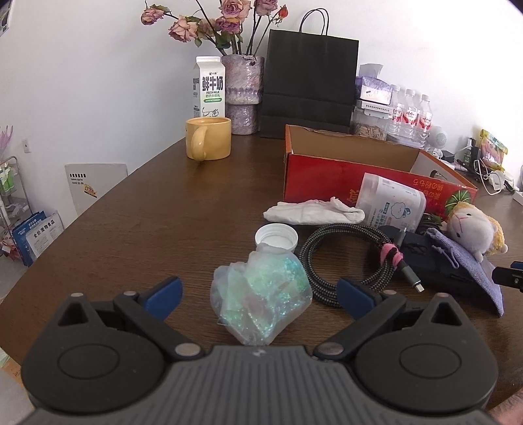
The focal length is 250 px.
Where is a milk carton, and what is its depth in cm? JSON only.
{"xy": [209, 71], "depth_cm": 54.1}
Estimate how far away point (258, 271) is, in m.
0.14
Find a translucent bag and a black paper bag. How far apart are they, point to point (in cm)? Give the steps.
Translucent bag: at (258, 296), depth ~ 13.1 cm
Black paper bag: at (309, 76), depth ~ 57.6 cm
Gap across the image ~ 45.2 cm
Depth gap = 57.6 - 13.1 = 44.5 cm
Distance = sqrt(gap across the image**2 + depth gap**2) = sqrt(45.2**2 + 44.5**2) = 63.4 cm
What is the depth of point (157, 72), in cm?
68.8
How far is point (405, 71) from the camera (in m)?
0.60
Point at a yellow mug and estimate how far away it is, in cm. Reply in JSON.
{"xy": [208, 135], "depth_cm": 44.0}
